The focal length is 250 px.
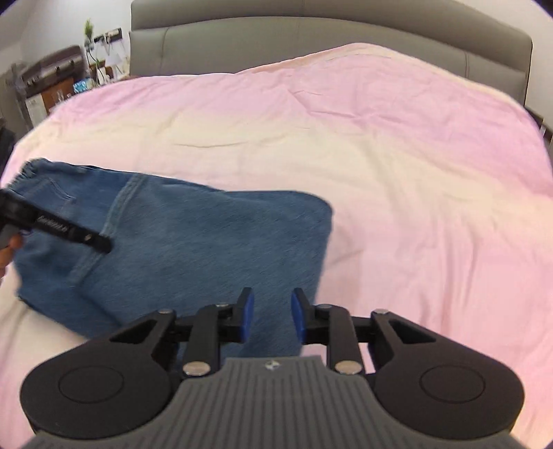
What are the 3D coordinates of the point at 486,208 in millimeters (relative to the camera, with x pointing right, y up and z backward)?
(356, 45, -316)

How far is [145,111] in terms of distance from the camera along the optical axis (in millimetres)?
560

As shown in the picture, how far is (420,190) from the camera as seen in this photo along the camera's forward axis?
1.120 ft

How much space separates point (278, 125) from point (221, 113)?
0.476 feet

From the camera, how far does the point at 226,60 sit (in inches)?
32.72

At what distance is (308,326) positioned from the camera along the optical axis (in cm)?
9.1

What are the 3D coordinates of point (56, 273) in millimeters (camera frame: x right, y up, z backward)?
(-259, -47, -229)

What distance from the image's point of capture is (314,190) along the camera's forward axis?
0.341 metres

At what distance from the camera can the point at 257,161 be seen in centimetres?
38.9

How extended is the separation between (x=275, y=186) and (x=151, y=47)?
1.149 m

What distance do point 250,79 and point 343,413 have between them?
790mm

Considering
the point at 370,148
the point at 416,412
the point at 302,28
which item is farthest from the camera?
the point at 302,28

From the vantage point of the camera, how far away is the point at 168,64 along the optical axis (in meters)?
0.902

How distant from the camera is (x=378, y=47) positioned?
0.611m

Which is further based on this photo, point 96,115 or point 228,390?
point 96,115

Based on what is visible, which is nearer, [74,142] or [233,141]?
[233,141]

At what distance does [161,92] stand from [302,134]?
0.494m

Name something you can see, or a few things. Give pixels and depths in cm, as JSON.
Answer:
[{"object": "grey headboard", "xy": [311, 41], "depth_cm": 72.2}]
